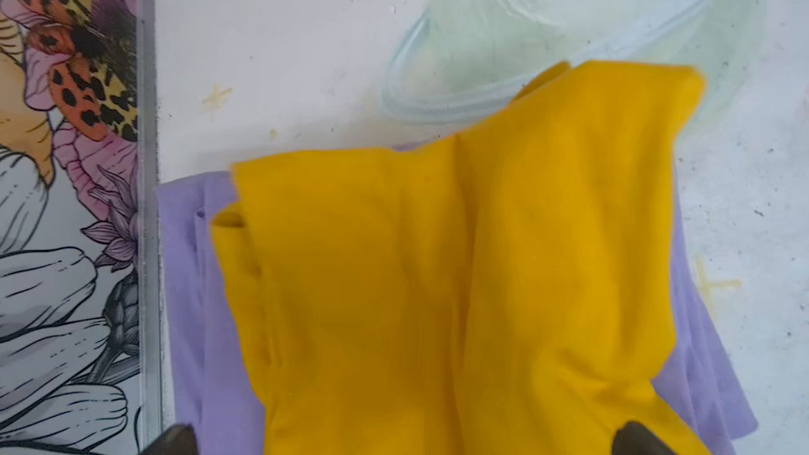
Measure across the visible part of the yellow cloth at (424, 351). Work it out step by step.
True span ≈ 17.8 cm
Edge pixels: (248, 371), (673, 325)
Span in the image = √((673 − 248)² + (371 − 325)²) = 427 px
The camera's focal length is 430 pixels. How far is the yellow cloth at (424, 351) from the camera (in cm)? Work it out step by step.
Depth = focal length × true span / span in the image = 430 × 17.8 / 427 = 17.9 cm
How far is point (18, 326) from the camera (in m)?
0.244
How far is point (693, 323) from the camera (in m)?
0.196
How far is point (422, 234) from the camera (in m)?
0.191
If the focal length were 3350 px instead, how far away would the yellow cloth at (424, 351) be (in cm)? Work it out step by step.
Depth = focal length × true span / span in the image = 3350 × 17.8 / 427 = 139.6 cm
